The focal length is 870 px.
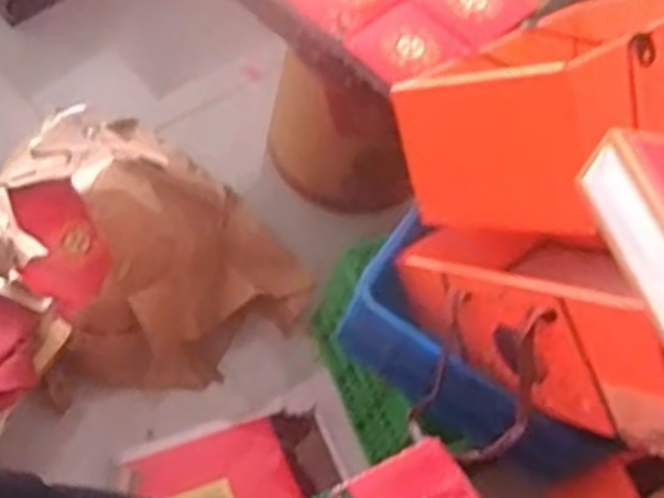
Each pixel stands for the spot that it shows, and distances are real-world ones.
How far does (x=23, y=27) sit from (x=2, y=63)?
86mm

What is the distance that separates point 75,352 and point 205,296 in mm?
224

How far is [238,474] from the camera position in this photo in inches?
55.82

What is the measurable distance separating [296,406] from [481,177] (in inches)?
20.02

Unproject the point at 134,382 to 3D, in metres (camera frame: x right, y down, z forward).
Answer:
(-0.315, 0.212, 1.345)

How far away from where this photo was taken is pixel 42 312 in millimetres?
1205

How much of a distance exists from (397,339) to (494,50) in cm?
39.9

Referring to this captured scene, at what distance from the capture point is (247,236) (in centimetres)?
139.6

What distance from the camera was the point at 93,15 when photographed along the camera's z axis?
1.795 m

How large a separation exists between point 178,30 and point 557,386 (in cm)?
121.3

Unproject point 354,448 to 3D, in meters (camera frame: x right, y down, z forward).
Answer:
(0.026, 0.315, 1.410)

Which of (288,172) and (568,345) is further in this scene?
(288,172)

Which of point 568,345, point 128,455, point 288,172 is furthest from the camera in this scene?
point 288,172

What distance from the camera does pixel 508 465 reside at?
56.74 inches

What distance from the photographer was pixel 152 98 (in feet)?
6.320

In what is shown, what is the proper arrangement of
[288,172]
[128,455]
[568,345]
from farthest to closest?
[288,172] → [128,455] → [568,345]

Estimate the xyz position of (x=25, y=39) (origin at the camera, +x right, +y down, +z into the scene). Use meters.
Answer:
(-0.630, -0.433, 1.714)

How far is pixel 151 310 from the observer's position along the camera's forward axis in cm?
131.1

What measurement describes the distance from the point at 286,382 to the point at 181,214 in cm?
36.0

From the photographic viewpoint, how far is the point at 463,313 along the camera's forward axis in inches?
42.16

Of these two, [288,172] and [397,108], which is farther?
[288,172]

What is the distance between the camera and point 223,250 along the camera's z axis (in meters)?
1.375
